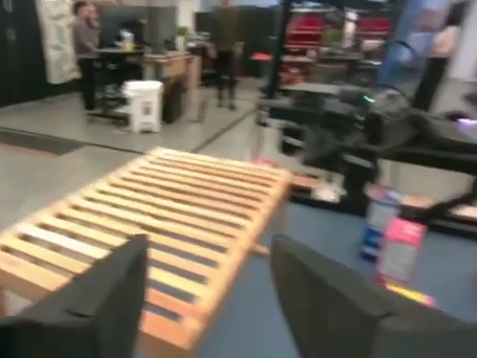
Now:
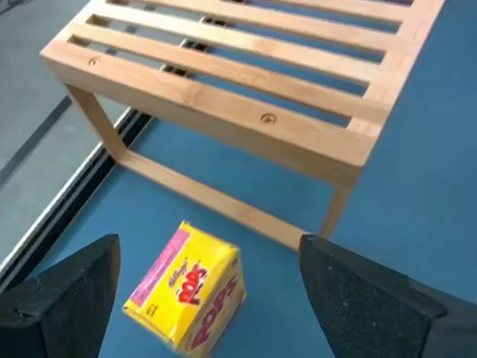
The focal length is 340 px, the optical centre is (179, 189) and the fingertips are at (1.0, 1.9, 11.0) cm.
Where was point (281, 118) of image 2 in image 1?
[148, 318]
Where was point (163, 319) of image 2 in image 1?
out of view
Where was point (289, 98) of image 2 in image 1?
[155, 305]
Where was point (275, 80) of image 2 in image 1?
[150, 293]
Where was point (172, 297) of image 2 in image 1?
out of view
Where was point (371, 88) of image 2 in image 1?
[199, 299]
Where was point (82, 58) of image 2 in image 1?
[5, 261]
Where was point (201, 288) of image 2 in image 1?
out of view
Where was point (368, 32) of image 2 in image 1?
[203, 267]
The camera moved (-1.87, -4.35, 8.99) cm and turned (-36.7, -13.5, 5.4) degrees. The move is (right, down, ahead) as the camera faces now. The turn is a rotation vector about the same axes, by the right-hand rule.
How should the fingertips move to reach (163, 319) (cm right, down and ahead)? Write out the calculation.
Match in image 1: out of view, so can't triangulate
Depth by eye ≈ 19.2 cm
Right of the camera = (x - centre x) * depth / focal length = (163 - 179) * 19.2 / 340 = -0.9 cm
Down from the camera = (y - centre y) * depth / focal length = (319 - 189) * 19.2 / 340 = 7.3 cm
From the fingertips = (right, down, depth) - fingertips = (-0.9, 7.3, 19.2) - (1.0, 1.9, 11.0) = (-1.9, 5.4, 8.2) cm
Between the fingers? no
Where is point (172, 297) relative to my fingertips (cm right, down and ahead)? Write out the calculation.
Match in image 1: out of view, so can't triangulate
Depth by eye ≈ 19.7 cm
Right of the camera = (x - centre x) * depth / focal length = (172 - 179) * 19.7 / 340 = -0.4 cm
Down from the camera = (y - centre y) * depth / focal length = (297 - 189) * 19.7 / 340 = 6.3 cm
From the fingertips = (right, down, depth) - fingertips = (-0.4, 6.3, 19.7) - (1.0, 1.9, 11.0) = (-1.4, 4.4, 8.7) cm
Between the fingers? no
